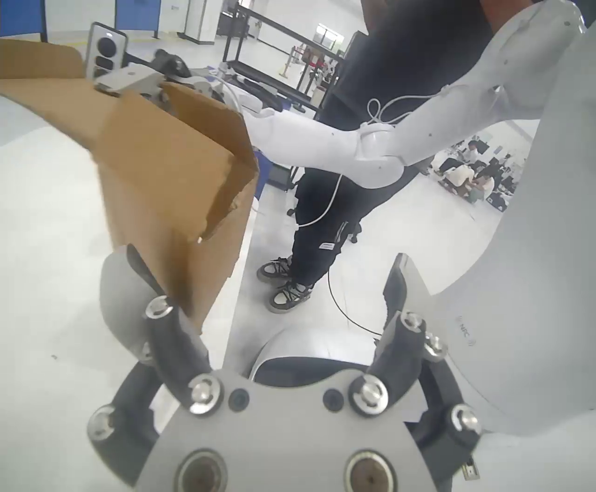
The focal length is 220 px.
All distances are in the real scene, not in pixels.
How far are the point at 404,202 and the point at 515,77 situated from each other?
3.512 meters

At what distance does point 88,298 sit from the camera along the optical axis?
320 mm

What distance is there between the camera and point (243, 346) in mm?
1033

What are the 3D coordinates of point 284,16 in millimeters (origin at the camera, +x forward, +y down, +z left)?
(5279, -5798, 123)

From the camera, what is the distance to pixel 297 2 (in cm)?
510.5

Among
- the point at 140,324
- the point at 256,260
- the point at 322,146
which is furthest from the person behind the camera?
the point at 256,260

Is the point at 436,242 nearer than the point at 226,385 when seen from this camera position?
No

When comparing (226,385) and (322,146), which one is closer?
(226,385)

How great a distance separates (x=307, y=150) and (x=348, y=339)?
0.736m

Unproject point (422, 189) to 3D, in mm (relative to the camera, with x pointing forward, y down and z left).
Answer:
(4189, -1067, -2548)

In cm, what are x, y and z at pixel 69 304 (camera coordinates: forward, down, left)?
(30.3, 8.6, 31.9)

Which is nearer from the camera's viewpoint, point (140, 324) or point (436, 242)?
point (140, 324)

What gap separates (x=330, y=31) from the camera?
527.6 centimetres

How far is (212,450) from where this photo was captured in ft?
0.155

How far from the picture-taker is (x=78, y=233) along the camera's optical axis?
1.245 ft

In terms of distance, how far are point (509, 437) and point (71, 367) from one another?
57.6cm

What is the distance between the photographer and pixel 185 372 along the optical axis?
6.5cm

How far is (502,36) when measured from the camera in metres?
0.250

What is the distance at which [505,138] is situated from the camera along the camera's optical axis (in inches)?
177.52

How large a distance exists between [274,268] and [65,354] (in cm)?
107.5

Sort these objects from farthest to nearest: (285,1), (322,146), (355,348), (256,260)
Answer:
(285,1) > (256,260) > (355,348) > (322,146)

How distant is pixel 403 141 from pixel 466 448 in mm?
448

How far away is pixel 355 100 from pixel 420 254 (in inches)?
93.31
